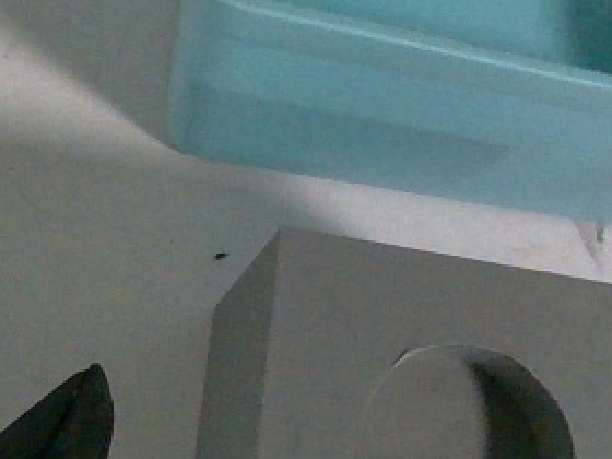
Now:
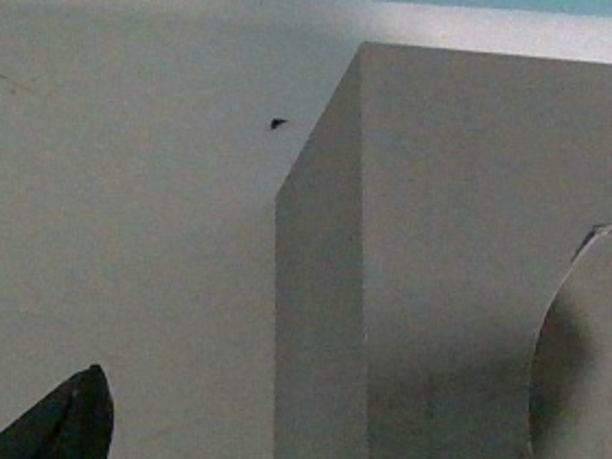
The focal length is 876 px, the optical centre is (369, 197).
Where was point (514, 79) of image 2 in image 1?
[371, 258]
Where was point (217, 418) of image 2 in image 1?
out of view
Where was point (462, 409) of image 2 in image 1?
[316, 449]
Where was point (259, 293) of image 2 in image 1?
[194, 379]
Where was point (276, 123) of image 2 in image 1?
[220, 256]
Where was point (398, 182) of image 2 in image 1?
[294, 312]
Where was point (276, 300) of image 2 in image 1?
[206, 385]
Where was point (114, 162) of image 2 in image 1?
[101, 273]
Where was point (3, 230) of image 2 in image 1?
[16, 314]
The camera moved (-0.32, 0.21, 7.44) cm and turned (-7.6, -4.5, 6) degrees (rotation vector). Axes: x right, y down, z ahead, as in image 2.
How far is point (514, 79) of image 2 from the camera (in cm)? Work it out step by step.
In image 1: (371, 258)
Lens distortion: small
With the camera's turn undone = (371, 258) rotated by (7.6, 4.5, -6) degrees = (440, 138)
Shift in x = 440 − 514 = -74 px
Pixels from centre = 440 − 369 = 71 px
Depth = (focal length × move right − pixels from centre × move ahead) ÷ shift = (876 × (-0.32) − 71 × 7.44) ÷ (-74) = (-280.32 − 528.24) ÷ (-74) = -808.56 ÷ (-74) = 10.9 cm
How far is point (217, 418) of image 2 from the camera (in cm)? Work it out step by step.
In image 1: out of view, so can't triangulate
Depth by eye ≈ 16.8 cm
